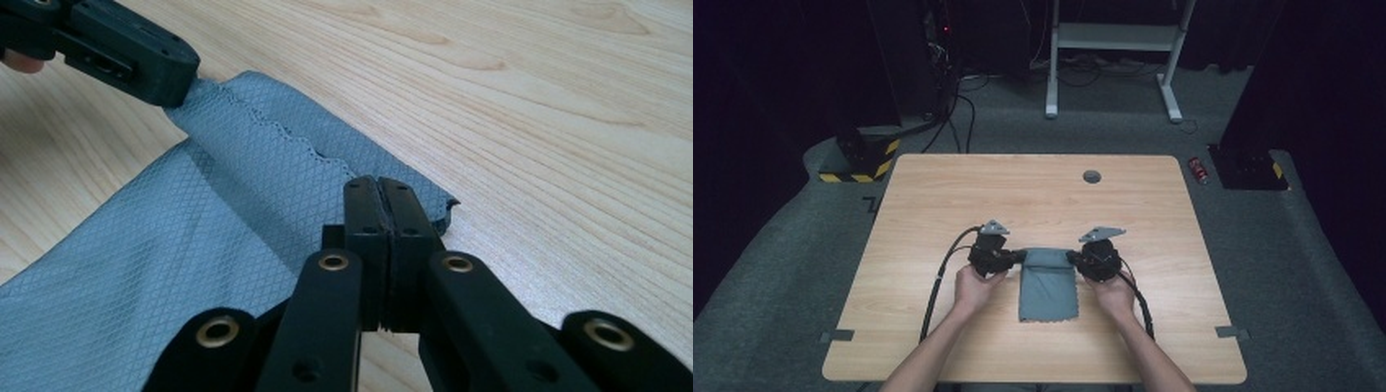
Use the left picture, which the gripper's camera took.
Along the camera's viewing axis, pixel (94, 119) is nineteen centimetres out.
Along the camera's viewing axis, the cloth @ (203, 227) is fourteen centimetres out.
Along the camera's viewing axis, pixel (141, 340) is eleven centimetres out.
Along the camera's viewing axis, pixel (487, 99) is seventeen centimetres out.
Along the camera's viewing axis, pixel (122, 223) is fourteen centimetres out.
